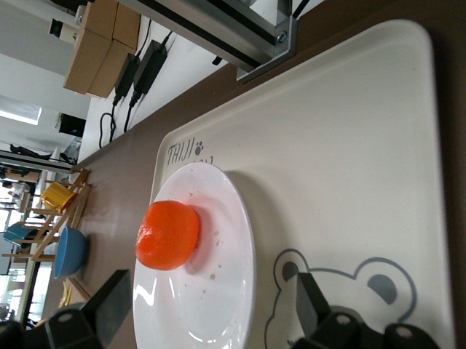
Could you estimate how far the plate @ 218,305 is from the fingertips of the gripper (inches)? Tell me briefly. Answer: Estimated at 4.7 inches.
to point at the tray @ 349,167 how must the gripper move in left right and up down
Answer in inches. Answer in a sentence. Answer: Translate 3.6 inches to the right and 2.4 inches up.
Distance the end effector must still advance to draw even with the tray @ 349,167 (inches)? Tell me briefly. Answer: The tray @ 349,167: 1.6 inches.
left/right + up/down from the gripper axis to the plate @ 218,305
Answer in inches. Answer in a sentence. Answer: The alignment correction needed for the plate @ 218,305 in the gripper frame is 0.1 inches to the left and 2.9 inches down.
